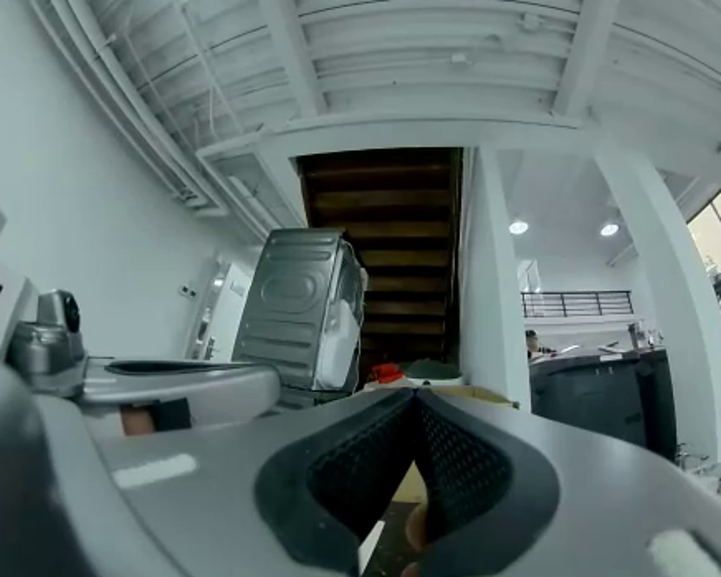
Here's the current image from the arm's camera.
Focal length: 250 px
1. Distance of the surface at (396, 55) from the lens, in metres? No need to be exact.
Depth: 1.13 metres.
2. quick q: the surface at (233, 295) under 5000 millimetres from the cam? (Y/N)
Y.
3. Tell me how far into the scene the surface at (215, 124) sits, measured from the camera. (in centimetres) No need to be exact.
The surface at (215, 124) sits about 176 centimetres away.
